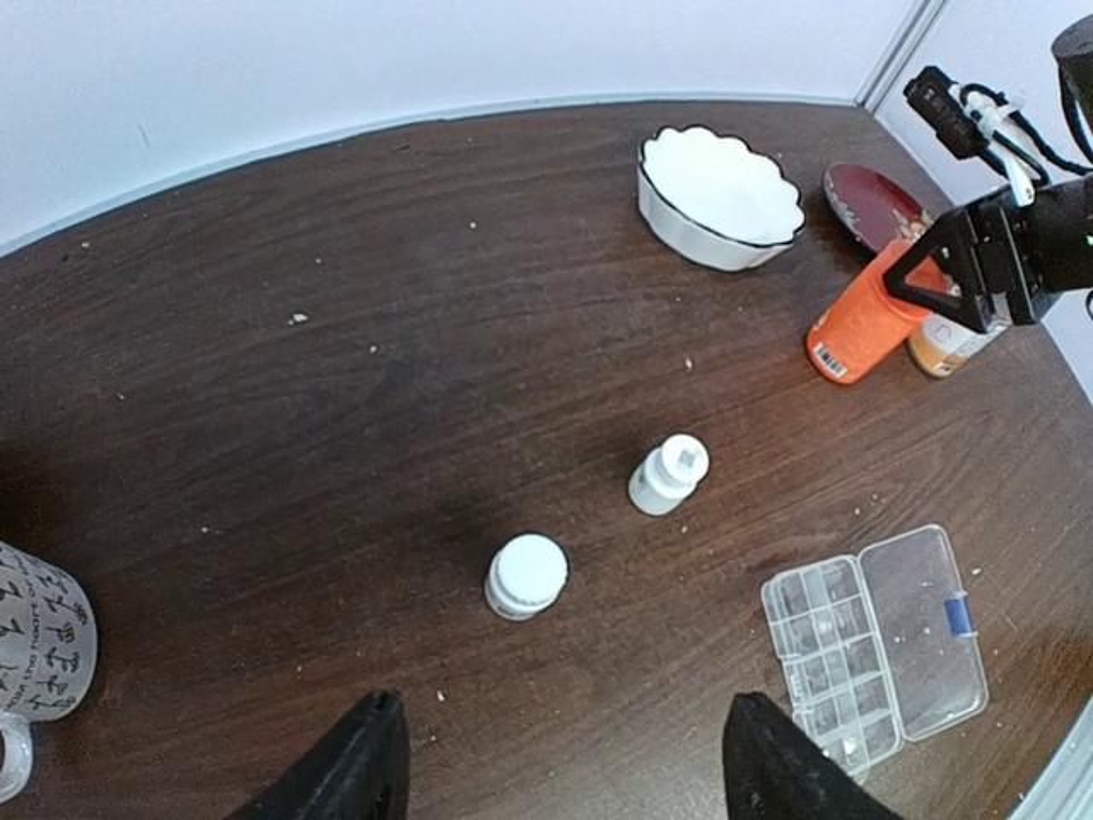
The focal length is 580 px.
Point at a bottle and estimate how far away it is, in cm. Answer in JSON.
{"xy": [670, 474], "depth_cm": 27.8}
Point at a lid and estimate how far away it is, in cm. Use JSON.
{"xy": [875, 636], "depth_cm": 30.2}
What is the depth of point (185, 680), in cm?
22.8
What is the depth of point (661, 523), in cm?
31.8
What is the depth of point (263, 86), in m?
0.358
